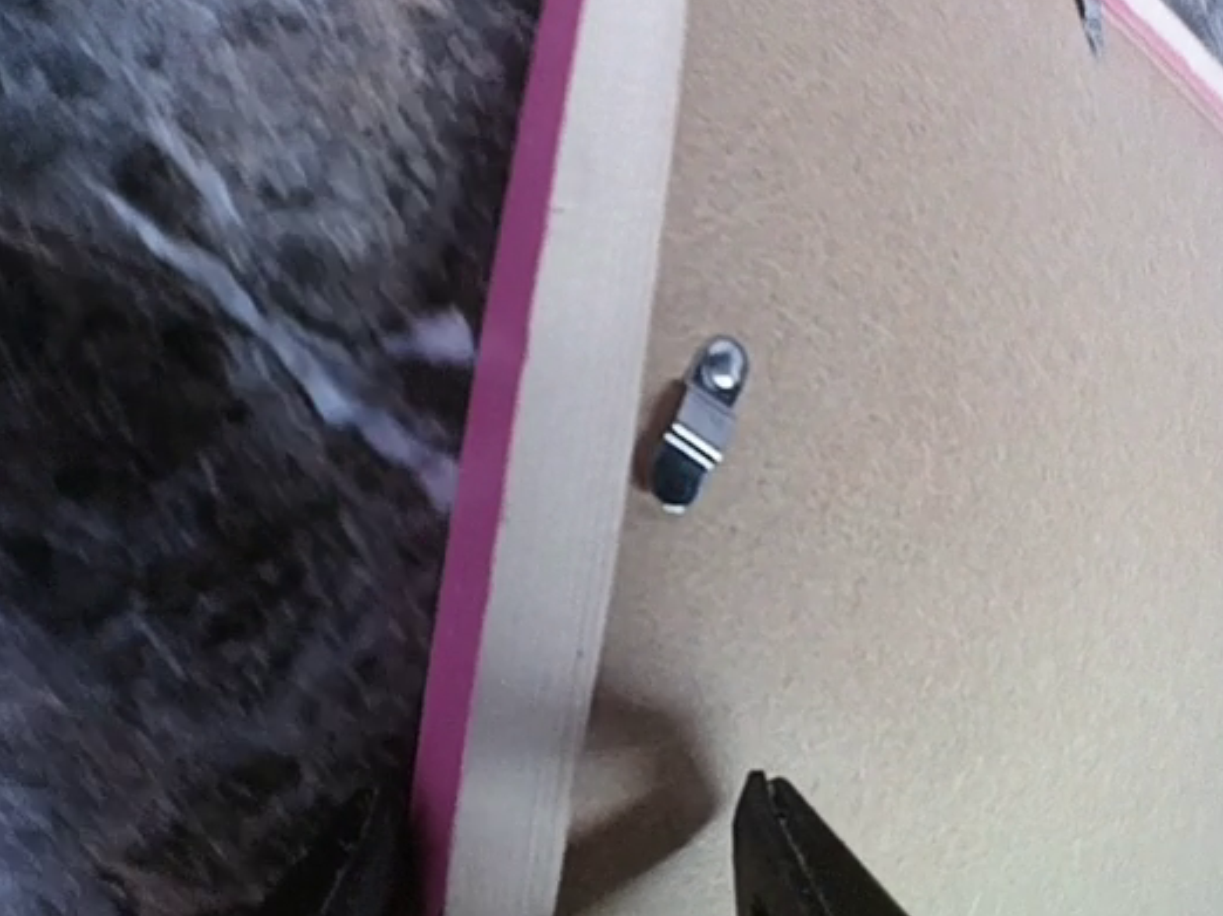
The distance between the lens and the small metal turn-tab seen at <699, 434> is 108 mm.
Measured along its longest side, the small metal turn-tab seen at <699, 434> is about 25 mm.
